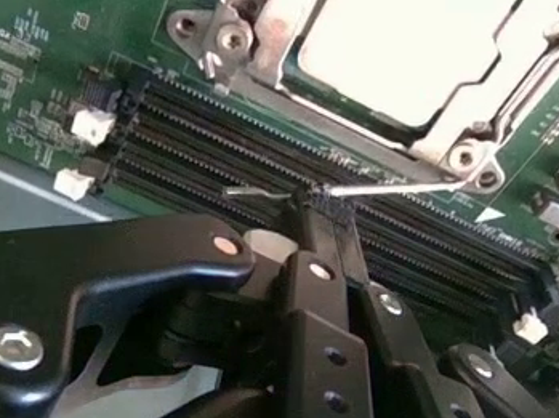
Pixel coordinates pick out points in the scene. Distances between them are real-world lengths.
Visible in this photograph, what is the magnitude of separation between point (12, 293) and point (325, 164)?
0.121 metres

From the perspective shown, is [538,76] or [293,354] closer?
[293,354]

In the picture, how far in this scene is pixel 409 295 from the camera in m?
0.212

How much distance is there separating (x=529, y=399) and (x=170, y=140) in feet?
0.386

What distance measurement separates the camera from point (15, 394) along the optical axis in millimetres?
65

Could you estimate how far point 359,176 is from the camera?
0.189 m

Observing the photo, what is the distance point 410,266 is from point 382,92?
64mm

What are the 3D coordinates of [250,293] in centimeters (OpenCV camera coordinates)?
(-0.5, 1.5, 11.3)

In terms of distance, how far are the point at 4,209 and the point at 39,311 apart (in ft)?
0.387

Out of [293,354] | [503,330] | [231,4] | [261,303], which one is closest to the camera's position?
[293,354]

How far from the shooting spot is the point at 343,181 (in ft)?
0.618

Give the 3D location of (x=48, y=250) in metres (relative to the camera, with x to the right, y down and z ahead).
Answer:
(-0.033, 0.006, 0.090)

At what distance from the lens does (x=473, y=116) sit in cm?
16.8

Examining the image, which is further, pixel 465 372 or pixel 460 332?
pixel 460 332

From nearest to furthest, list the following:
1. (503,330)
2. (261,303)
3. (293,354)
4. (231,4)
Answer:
(293,354) < (261,303) < (231,4) < (503,330)

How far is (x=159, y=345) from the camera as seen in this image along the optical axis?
0.348ft

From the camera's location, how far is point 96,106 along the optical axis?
6.45 inches

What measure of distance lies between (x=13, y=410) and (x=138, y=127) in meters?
0.124

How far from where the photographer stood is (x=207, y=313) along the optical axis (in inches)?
4.22

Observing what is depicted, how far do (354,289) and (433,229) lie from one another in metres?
0.075

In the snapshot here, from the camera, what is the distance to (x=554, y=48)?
0.159 metres

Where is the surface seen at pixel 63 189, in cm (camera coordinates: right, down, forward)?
(-6.1, -0.5, 17.8)
